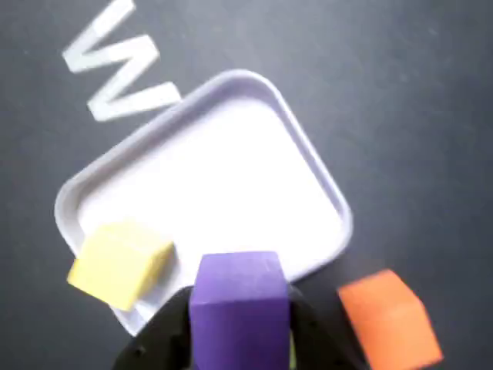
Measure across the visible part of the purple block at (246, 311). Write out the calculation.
Real size ≈ 3.2 cm
Opposite edges: (189, 311), (288, 311)
Size in pixels = 288 - 189 = 99 px
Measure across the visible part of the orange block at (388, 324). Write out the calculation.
Real size ≈ 2.5 cm
Opposite edges: (358, 338), (424, 309)
Size in pixels = √((424 - 358)² + (338 - 309)²) = 72 px
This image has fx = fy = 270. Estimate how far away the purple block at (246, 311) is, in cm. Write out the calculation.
Distance = focal length · real size / size in pixels = 270 · 3.2 / 99 = 8.7 cm
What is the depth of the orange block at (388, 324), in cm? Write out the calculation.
Distance = focal length · real size / size in pixels = 270 · 2.5 / 72 = 9.4 cm
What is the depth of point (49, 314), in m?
0.138
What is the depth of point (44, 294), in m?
0.136
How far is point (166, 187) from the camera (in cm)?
12.2
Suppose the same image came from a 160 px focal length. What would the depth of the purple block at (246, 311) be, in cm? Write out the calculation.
Distance = focal length · real size / size in pixels = 160 · 3.2 / 99 = 5.2 cm
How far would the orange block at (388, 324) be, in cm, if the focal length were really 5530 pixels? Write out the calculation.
Distance = focal length · real size / size in pixels = 5530 · 2.5 / 72 = 192.0 cm
